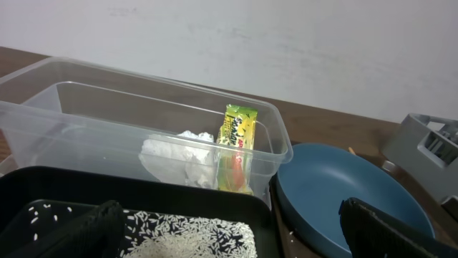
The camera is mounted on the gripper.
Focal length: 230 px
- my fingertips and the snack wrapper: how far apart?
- 0.229 m.
